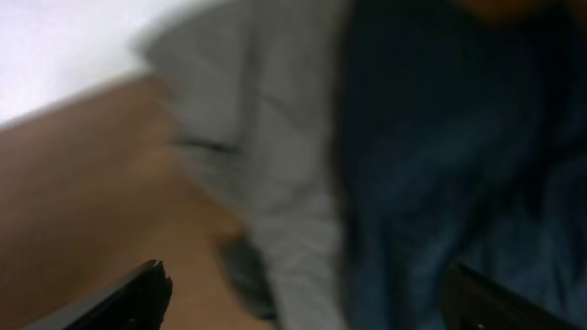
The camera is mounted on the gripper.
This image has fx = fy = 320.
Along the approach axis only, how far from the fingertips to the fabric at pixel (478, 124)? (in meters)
0.174 meters.
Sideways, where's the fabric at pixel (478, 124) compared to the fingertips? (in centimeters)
Right by 14.0 centimeters.
